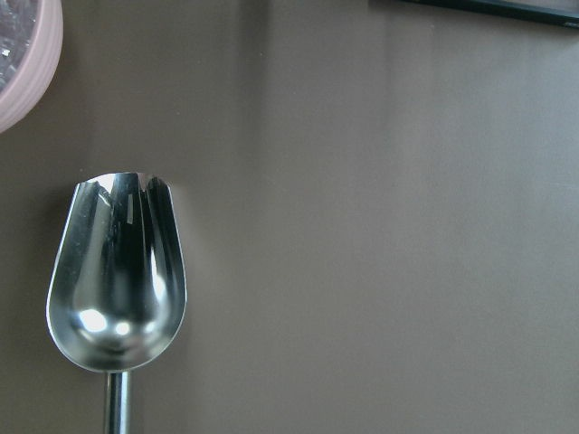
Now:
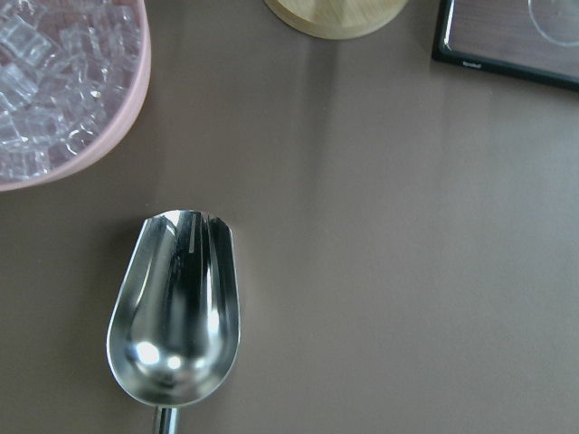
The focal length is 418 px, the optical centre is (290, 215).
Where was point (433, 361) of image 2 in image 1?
[391, 305]
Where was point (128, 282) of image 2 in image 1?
[65, 250]
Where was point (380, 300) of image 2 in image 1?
[333, 249]
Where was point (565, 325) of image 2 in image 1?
[521, 258]
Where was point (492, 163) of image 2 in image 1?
[438, 100]
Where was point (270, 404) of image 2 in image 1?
[230, 362]
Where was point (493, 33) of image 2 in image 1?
out of view
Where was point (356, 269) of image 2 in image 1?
[307, 220]
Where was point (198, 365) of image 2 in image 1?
[148, 329]
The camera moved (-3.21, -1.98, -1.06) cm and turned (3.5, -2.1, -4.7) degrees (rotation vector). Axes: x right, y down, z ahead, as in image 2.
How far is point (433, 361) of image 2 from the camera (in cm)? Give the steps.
In image 1: (391, 305)
Lens distortion: small
Without the rotation = (391, 305) rotated by (-3.5, 2.1, 4.7) degrees = (400, 342)
Shift in x = 400 - 433 = -33 px
Pixels from centre = 400 - 290 = 110 px
Depth = (focal length × move right - pixels from centre × move ahead) / shift = (418 × (-3.21) - 110 × (-1.06)) / (-33) = (-1341.78 - (-116.6)) / (-33) = -1225.18 / (-33) = 37.1 cm
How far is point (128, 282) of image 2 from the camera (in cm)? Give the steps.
In image 1: (65, 250)
Lens distortion: small
Without the rotation = (65, 250) rotated by (-3.5, 2.1, 4.7) degrees = (80, 257)
Shift in x = 80 - 128 = -48 px
Pixels from centre = 80 - 290 = -210 px
Depth = (focal length × move right - pixels from centre × move ahead) / shift = (418 × (-3.21) - (-210) × (-1.06)) / (-48) = (-1341.78 - 222.6) / (-48) = -1564.38 / (-48) = 32.6 cm
